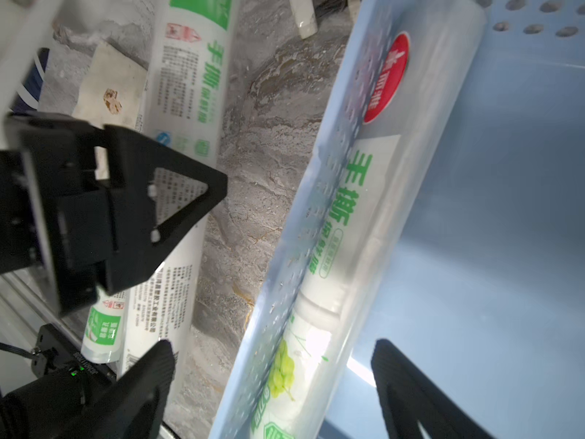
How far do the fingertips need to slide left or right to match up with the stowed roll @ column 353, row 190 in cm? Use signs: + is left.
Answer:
-4.6
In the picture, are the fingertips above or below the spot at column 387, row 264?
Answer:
below
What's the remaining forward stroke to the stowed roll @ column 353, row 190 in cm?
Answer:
8.1
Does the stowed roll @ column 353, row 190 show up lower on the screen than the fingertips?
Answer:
no
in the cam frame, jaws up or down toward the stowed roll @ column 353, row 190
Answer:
up
